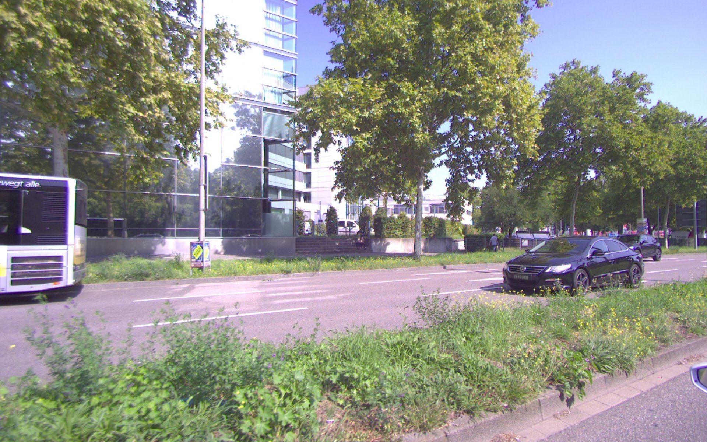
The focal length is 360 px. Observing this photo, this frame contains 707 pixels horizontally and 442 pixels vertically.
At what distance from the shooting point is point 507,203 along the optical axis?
45.5m

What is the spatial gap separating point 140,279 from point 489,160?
17751mm

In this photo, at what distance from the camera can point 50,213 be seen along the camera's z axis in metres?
7.93

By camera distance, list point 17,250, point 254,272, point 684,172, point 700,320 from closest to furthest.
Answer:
1. point 700,320
2. point 17,250
3. point 254,272
4. point 684,172

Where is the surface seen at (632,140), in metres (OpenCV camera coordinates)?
(16.95, -4.92, 22.25)

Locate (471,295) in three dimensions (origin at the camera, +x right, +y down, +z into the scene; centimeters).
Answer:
(260, 155, 815)

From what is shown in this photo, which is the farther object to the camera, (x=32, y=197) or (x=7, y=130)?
(x=7, y=130)

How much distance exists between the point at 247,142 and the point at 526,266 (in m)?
27.2

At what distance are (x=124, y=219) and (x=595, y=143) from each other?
30.7 metres

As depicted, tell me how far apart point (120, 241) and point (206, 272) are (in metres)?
10.8

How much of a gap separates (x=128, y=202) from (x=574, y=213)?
33.0 m

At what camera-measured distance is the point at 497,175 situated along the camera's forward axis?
20850 millimetres

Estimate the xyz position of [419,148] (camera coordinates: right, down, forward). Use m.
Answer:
(3.08, -3.51, 17.63)

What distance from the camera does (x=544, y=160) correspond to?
2784cm

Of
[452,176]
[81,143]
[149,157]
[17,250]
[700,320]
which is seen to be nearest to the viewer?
[700,320]

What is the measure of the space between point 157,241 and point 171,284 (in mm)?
11987

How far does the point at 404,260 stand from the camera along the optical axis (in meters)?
16.7

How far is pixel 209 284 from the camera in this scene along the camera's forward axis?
10.4m

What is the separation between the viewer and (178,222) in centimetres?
2136

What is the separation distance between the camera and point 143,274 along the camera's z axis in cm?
1116

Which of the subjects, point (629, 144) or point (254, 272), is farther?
point (629, 144)

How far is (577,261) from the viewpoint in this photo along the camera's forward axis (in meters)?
8.67

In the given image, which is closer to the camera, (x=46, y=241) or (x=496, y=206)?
(x=46, y=241)
